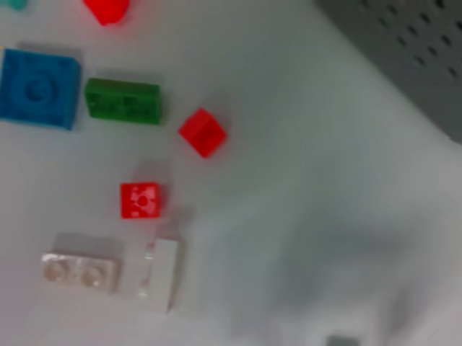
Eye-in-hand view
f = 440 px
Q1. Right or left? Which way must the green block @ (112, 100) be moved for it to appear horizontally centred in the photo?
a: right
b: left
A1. a: right

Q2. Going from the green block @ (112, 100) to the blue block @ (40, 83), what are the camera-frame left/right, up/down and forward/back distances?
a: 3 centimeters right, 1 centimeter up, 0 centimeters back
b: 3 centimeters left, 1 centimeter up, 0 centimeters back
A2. b: 3 centimeters left, 1 centimeter up, 0 centimeters back

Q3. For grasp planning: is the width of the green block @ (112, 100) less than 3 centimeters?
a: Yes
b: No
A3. a: Yes

